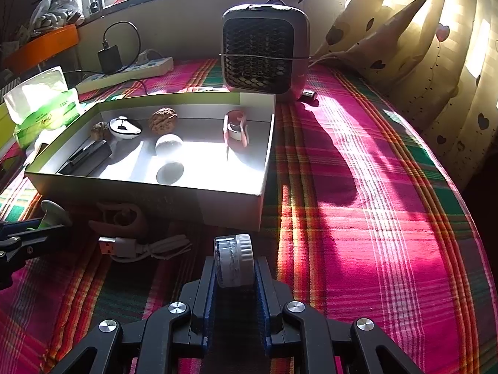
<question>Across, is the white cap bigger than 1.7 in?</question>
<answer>Nope.</answer>
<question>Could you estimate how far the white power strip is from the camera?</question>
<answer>Approximately 15.6 in.</answer>
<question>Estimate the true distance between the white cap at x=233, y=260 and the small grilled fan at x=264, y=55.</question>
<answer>Approximately 9.5 in.</answer>
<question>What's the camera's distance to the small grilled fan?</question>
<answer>Approximately 8.9 in.</answer>
